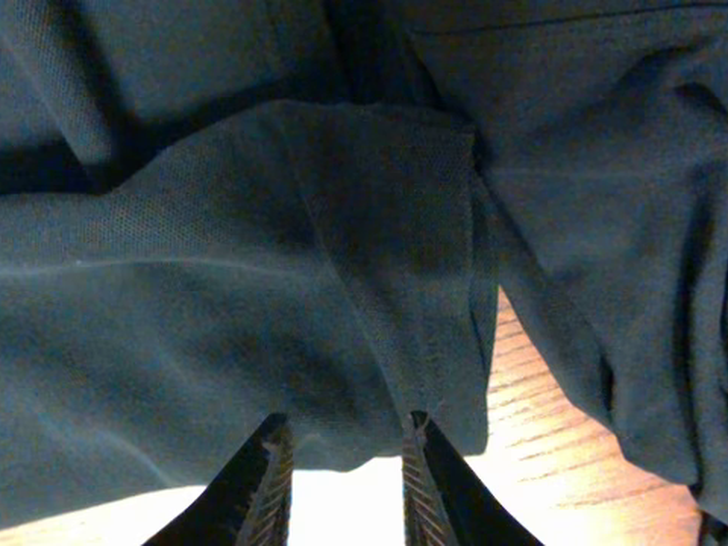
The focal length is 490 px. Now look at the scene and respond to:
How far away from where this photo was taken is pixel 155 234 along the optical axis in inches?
5.00

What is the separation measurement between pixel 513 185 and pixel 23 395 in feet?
0.523

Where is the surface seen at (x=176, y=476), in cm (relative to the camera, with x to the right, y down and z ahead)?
(-6.1, 6.7, 15.9)

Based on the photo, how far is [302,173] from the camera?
125 millimetres

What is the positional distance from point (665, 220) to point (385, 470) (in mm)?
114

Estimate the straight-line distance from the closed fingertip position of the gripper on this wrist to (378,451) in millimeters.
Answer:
66

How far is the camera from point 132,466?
0.161m

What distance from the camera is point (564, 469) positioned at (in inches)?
6.62

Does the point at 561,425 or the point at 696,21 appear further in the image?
the point at 561,425

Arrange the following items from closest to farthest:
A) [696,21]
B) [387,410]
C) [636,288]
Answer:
[696,21] → [636,288] → [387,410]

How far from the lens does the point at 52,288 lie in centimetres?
14.4

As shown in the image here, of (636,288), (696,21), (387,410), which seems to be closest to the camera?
(696,21)

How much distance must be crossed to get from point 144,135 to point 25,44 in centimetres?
3.4

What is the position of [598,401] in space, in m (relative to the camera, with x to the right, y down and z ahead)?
(0.072, 0.040, 0.154)

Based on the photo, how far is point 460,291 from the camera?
13.0 centimetres

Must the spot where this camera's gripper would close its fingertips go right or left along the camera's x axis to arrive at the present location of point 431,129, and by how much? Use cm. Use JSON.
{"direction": "right", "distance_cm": 1.9}

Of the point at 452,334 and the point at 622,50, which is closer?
the point at 622,50

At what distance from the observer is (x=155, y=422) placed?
154 mm

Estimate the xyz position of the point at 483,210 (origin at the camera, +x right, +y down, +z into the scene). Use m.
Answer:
(0.031, -0.016, 0.128)

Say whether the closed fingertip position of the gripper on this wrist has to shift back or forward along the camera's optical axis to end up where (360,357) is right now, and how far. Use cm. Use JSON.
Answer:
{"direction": "forward", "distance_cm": 5.4}

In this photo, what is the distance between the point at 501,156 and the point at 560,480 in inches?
4.54

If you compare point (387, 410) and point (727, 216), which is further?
point (387, 410)

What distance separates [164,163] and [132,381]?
7.1cm

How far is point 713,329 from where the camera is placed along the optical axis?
4.99 inches

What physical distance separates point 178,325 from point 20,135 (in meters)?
0.069

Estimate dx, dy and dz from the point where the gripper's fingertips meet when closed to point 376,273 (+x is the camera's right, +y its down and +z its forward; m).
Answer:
(0.006, -0.034, 0.034)

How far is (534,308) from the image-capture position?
0.145m
